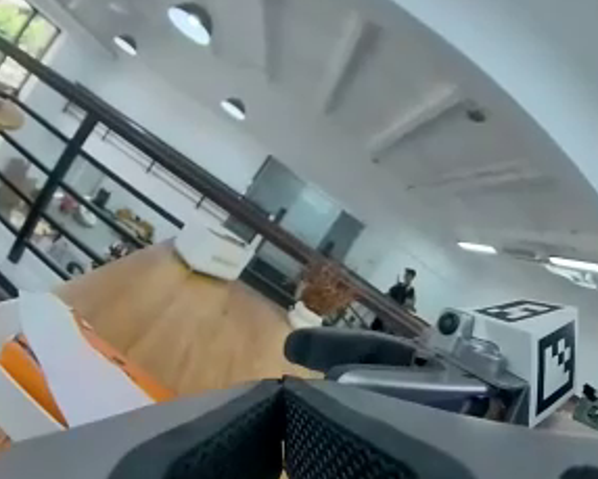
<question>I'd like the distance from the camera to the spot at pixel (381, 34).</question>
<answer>The camera is 3.679 m from the spot at pixel (381, 34).</answer>
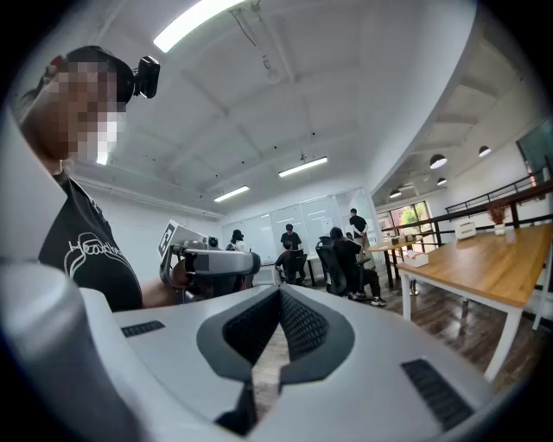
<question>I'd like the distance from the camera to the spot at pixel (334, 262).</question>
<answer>The camera is 1.804 m from the spot at pixel (334, 262).</answer>
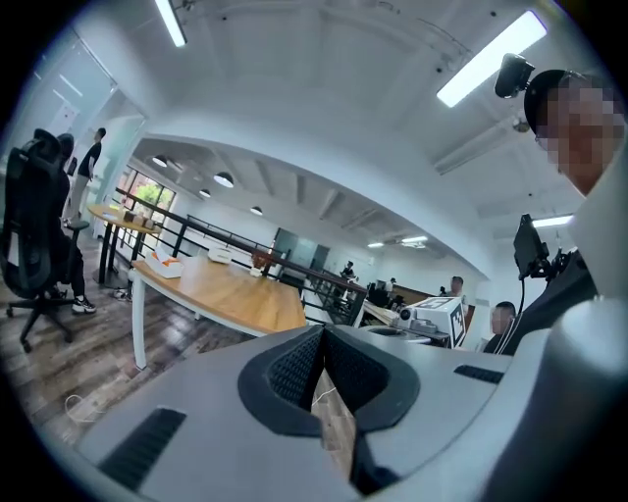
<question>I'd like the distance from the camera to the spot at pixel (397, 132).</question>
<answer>The camera is 2.136 m from the spot at pixel (397, 132).</answer>
